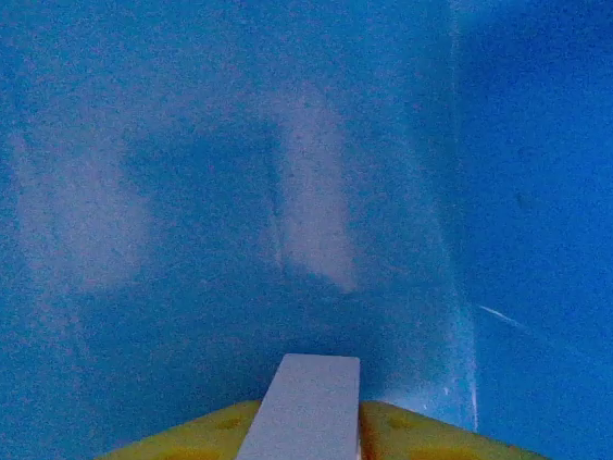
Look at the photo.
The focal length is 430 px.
Robot, is the pale beige plastic brick under 1 centimetre from your finger tips? (yes/no) -> no
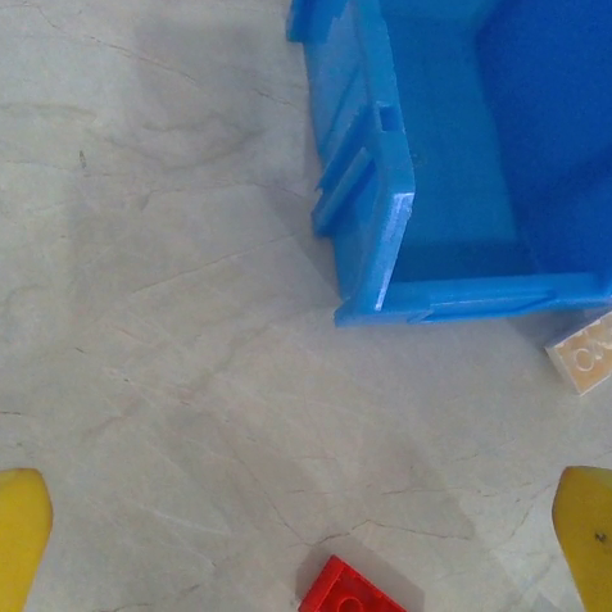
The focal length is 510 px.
Robot, is the red lego at 348,589 under 40 centimetres from your finger tips? (yes/no) -> yes
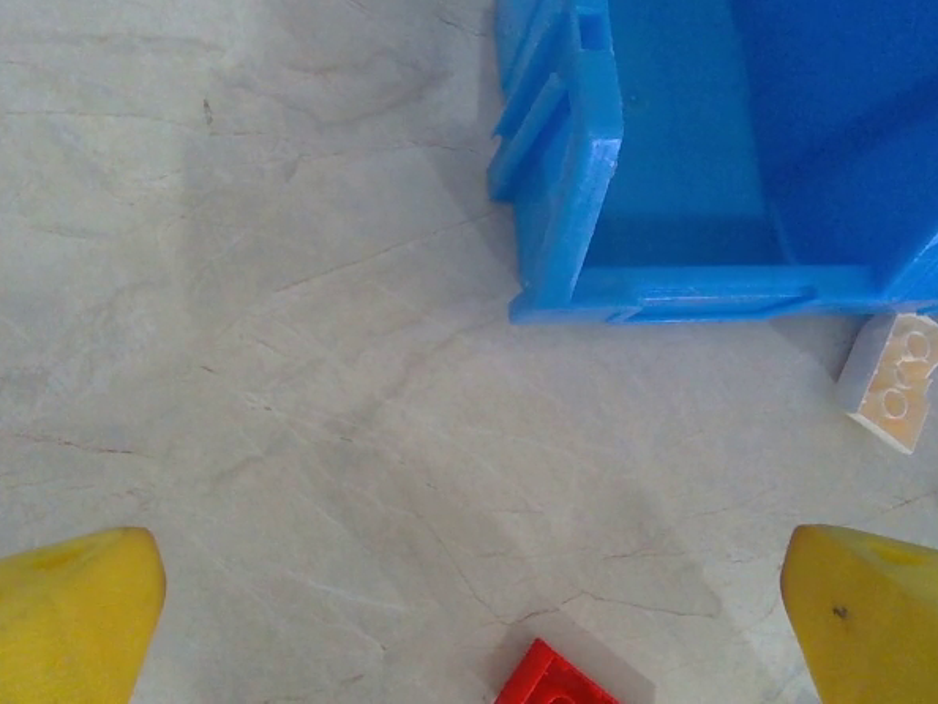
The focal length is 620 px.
Robot, is the beige lego under 50 centimetres from your finger tips? (yes/no) -> yes
